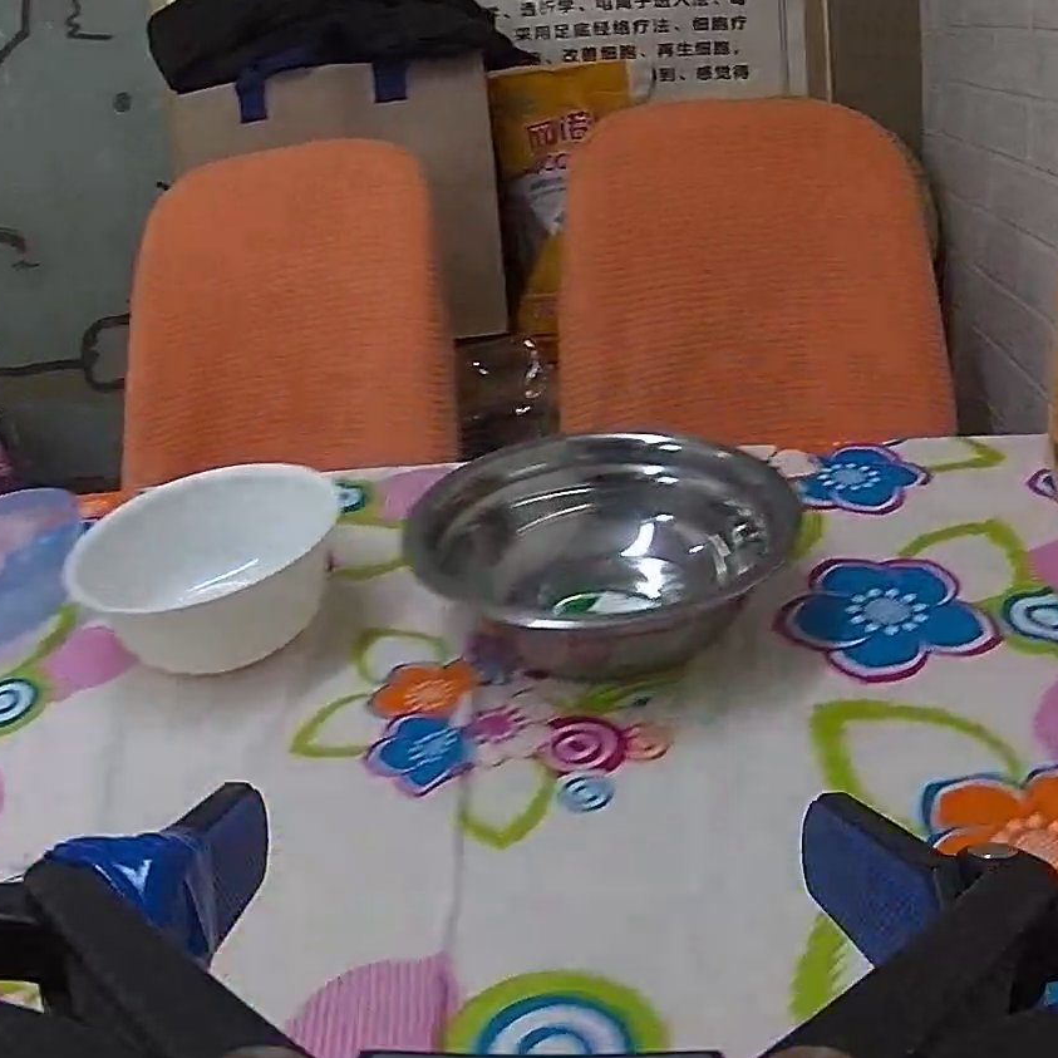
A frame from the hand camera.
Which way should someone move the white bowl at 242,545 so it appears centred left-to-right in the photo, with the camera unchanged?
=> right
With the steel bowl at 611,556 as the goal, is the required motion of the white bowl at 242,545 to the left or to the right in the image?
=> right
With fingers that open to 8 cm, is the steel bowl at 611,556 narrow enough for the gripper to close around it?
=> no
